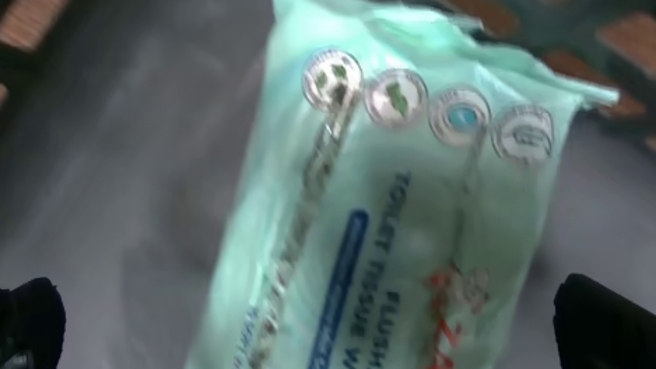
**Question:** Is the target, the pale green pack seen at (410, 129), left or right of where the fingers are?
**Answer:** right

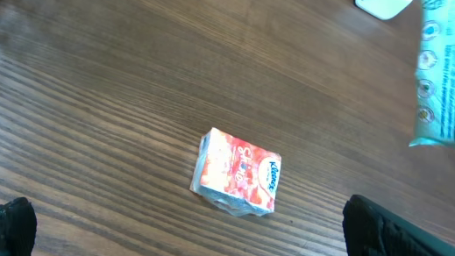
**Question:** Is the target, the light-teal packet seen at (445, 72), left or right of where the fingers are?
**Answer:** right

